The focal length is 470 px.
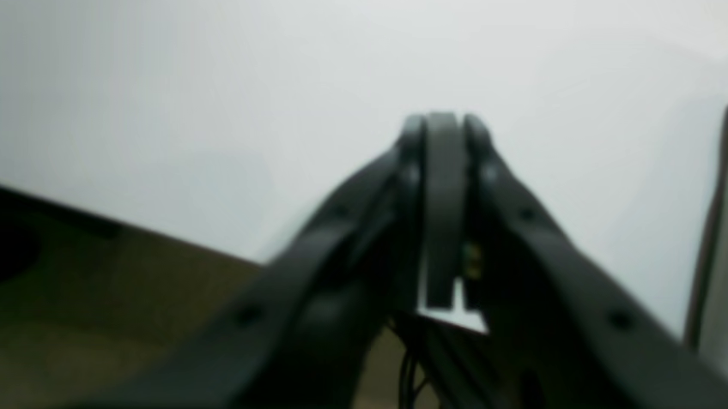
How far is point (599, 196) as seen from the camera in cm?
18.3

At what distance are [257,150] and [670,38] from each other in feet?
0.551

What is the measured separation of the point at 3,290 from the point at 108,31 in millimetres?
865

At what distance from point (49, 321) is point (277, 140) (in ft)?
2.849

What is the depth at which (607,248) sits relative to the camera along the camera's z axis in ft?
0.625

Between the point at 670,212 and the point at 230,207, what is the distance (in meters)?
0.181

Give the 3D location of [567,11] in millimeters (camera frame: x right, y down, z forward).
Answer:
(76, -73, 162)

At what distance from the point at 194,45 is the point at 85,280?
0.822m

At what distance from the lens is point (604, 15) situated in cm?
16.4

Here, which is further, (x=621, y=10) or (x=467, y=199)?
(x=621, y=10)

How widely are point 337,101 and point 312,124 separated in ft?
0.038

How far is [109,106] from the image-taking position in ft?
0.489

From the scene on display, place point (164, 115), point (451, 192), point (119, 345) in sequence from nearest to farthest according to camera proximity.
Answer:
point (451, 192) < point (164, 115) < point (119, 345)

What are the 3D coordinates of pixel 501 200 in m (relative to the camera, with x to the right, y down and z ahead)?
(0.026, -0.001, 0.087)

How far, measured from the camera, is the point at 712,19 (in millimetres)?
171

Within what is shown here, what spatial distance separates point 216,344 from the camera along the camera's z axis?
0.065 metres

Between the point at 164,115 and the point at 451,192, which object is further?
the point at 164,115

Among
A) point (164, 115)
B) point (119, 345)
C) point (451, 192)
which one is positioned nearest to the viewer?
point (451, 192)

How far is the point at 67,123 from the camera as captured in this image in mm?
149

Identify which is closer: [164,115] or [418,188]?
[418,188]

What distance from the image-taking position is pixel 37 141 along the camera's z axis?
0.149 metres

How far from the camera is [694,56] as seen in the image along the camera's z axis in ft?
0.571

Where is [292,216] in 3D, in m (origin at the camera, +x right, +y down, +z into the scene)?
(-0.024, 0.004, 0.166)
